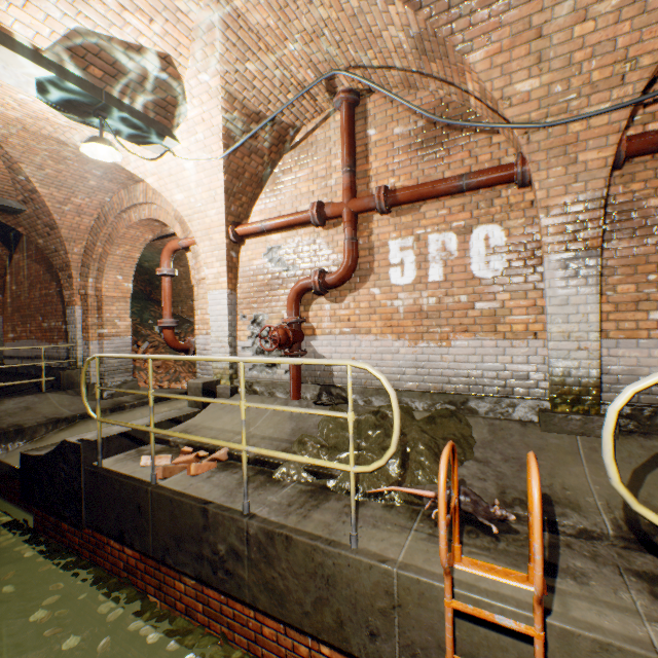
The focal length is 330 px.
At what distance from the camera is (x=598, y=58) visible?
288 cm

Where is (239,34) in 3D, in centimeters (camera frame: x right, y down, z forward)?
(-96, -315, 352)

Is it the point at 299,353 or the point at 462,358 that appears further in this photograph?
the point at 299,353

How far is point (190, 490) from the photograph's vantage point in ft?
10.5

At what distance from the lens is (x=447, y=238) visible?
4.11 metres

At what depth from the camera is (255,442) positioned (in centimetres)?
415

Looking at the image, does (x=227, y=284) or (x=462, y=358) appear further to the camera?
(x=227, y=284)

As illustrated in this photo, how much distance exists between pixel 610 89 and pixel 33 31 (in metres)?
5.42

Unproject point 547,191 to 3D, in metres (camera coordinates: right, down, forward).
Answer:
(2.25, -1.41, 3.38)

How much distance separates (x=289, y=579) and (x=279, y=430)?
81.0 inches

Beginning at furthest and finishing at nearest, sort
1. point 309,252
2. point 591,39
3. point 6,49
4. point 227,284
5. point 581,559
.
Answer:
point 227,284 > point 309,252 > point 6,49 > point 591,39 > point 581,559

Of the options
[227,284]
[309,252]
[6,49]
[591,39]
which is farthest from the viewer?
[227,284]

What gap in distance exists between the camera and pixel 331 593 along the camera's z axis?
2320 millimetres

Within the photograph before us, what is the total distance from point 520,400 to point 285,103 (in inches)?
192

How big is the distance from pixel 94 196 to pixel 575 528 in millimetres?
9492

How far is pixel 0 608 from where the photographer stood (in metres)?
5.71

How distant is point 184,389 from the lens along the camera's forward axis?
9.38m

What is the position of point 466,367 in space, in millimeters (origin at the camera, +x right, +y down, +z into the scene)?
(1680, 472, 4027)

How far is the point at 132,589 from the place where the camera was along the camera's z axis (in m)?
3.54

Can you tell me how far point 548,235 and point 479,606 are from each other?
3.30 m

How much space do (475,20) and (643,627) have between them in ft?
14.7

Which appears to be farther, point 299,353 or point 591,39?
point 299,353

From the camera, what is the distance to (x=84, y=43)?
337 cm
